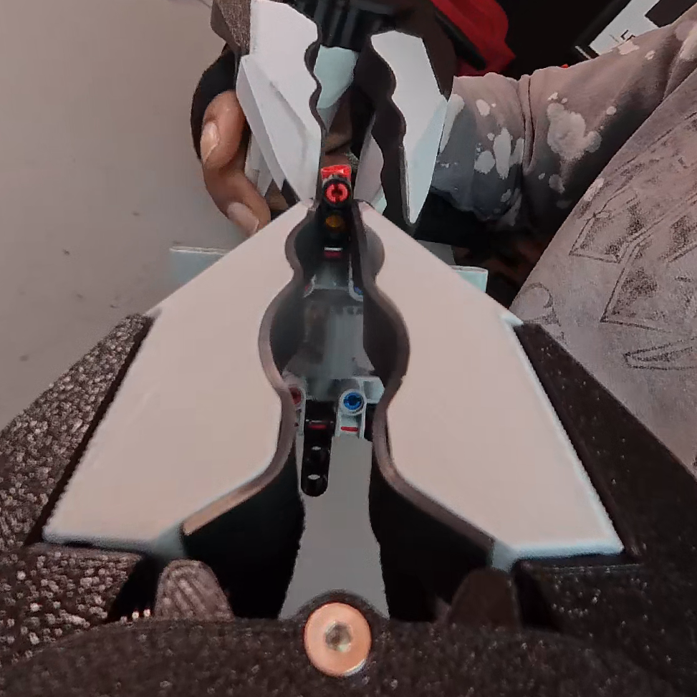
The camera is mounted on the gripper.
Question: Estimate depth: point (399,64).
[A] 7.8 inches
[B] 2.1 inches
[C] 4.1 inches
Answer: A

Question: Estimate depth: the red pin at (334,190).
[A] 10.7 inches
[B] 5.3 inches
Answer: B

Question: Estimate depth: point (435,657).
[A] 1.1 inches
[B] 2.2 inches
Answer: B

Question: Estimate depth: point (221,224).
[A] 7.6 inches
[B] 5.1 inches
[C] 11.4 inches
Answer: C

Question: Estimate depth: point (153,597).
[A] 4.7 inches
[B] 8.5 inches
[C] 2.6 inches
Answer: C

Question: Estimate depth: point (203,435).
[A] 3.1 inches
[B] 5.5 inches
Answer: A

